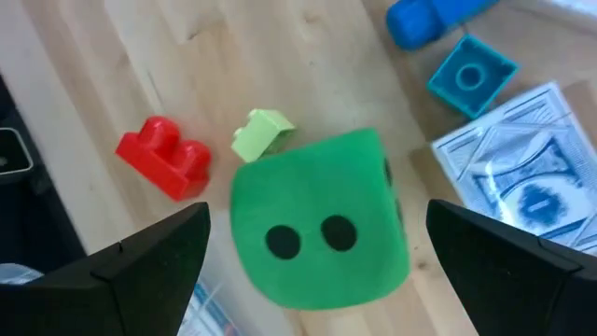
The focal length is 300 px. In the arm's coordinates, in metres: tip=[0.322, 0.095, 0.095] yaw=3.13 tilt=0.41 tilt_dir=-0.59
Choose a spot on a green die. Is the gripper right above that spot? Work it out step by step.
Green die: pixel (318, 232)
Spot straight below the gripper: (340, 201)
Gap right in the picture ≈ -0.010 m
Gap up in the picture ≈ -0.015 m
Picture right, in the arm's axes = (cos(yaw), sin(yaw)) = (cos(3.13), sin(3.13)) = (-1.000, 0.012)
Picture up, in the arm's axes = (-sin(yaw), cos(yaw)) = (-0.012, -1.000)
Move = gap right * picture right + gap up * picture up = -0.010 * (-1.000, 0.012) + (-0.015) * (-0.012, -1.000) = (0.010, 0.015) m
Target = tip + move = (0.322, 0.095) + (0.010, 0.015) = (0.332, 0.110) m
Distance to move = sqrt(0.010^2 + 0.015^2) = 0.018 m
Lined up (within 0.02 m)? 0.018 < 0.02, so yes
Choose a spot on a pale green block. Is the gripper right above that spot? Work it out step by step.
Pale green block: pixel (259, 138)
Spot straight below the gripper: (340, 201)
Gap right in the picture ≈ -0.060 m
Gap up in the picture ≈ 0.023 m
Picture right, in the arm's axes = (cos(yaw), sin(yaw)) = (cos(3.13), sin(3.13)) = (-1.000, 0.012)
Picture up, in the arm's axes = (-sin(yaw), cos(yaw)) = (-0.012, -1.000)
Move = gap right * picture right + gap up * picture up = -0.060 * (-1.000, 0.012) + 0.023 * (-0.012, -1.000) = (0.060, -0.024) m
Target = tip + move = (0.322, 0.095) + (0.060, -0.024) = (0.382, 0.071) m
Distance to move = sqrt(0.060^2 + (-0.024)^2) = 0.065 m
Lined up (within 0.02 m)? 0.065 >= 0.02, so no
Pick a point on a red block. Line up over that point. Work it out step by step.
Red block: pixel (171, 160)
Spot straight below the gripper: (340, 201)
Gap right in the picture ≈ -0.133 m
Gap up in the picture ≈ 0.006 m
Picture right, in the arm's axes = (cos(yaw), sin(yaw)) = (cos(3.13), sin(3.13)) = (-1.000, 0.012)
Picture up, in the arm's axes = (-sin(yaw), cos(yaw)) = (-0.012, -1.000)
Move = gap right * picture right + gap up * picture up = -0.133 * (-1.000, 0.012) + 0.006 * (-0.012, -1.000) = (0.133, -0.008) m
Target = tip + move = (0.322, 0.095) + (0.133, -0.008) = (0.455, 0.087) m
Distance to move = sqrt(0.133^2 + (-0.008)^2) = 0.133 m
Lined up before the move (within 0.02 m)? 0.133 >= 0.02, so no
